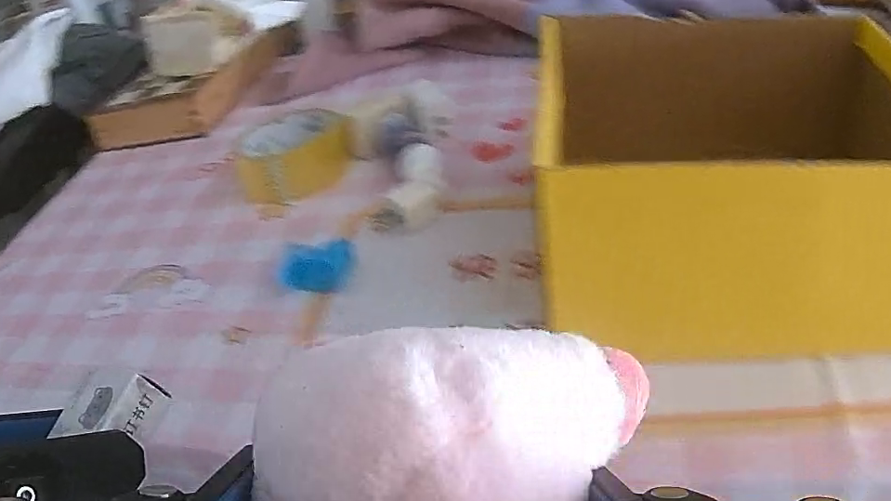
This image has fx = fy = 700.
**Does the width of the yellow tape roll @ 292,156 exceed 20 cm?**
No.

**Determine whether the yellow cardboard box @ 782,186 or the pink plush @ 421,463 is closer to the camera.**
The pink plush.

